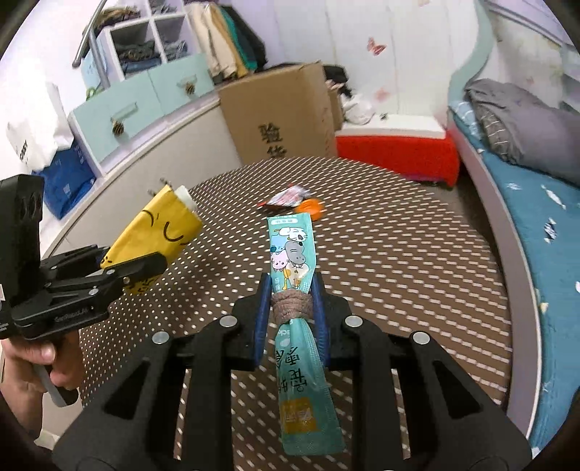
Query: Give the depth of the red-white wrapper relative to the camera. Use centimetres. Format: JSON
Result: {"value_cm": 29.3}
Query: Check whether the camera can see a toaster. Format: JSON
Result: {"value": false}
